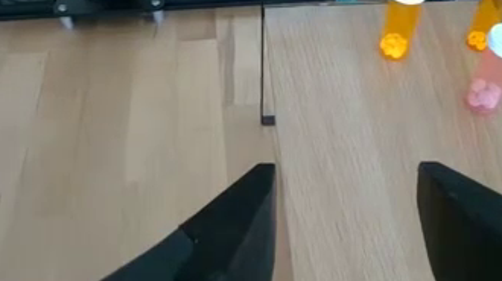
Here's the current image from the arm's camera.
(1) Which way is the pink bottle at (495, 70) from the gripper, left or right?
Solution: right
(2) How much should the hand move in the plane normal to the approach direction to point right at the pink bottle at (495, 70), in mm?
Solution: right 106, down 34
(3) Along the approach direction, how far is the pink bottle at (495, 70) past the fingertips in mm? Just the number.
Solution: 198
